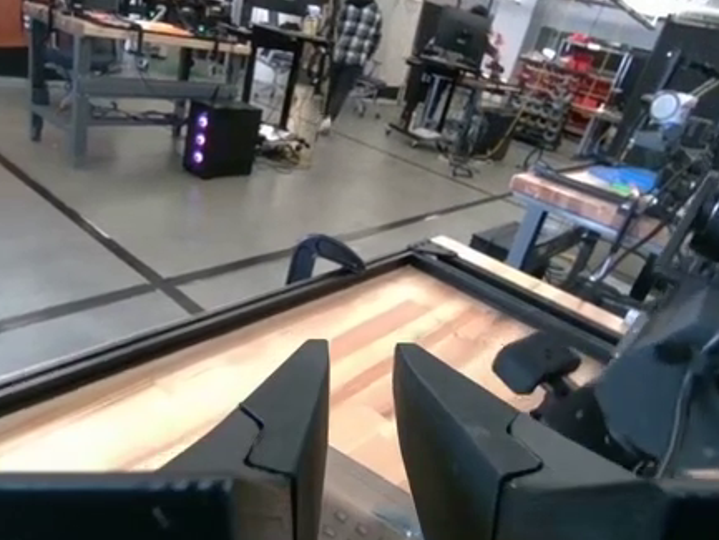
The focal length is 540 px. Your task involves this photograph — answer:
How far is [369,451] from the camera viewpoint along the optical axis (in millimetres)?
451

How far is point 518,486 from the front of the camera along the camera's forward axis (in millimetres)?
61

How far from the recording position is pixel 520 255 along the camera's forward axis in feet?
5.840

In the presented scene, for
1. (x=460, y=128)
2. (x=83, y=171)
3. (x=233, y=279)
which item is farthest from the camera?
(x=460, y=128)

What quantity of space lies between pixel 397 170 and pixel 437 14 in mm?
1598

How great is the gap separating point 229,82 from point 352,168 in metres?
1.283

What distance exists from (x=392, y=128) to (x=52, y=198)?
367.2 centimetres

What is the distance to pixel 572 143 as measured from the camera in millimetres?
5276

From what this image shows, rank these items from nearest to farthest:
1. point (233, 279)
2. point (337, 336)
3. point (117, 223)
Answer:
point (337, 336)
point (233, 279)
point (117, 223)

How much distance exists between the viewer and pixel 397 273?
0.797 metres

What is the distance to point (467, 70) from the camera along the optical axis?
16.812ft

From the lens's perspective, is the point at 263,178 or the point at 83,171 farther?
the point at 263,178

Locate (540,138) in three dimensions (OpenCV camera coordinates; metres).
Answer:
(1.726, -1.261, 5.311)

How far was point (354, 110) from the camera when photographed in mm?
6009

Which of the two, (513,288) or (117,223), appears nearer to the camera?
(513,288)

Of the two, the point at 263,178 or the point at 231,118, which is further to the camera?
the point at 263,178

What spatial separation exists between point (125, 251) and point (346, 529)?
236.6cm

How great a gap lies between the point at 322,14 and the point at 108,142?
1.843 metres

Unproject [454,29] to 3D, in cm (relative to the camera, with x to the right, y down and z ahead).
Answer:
(87.1, -224.6, 509.9)

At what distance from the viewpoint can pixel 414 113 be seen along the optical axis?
5498 millimetres

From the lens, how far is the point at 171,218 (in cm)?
291.6

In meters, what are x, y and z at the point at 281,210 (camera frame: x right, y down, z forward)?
(-0.500, -0.378, 3.387)

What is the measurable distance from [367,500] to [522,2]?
580.4 centimetres
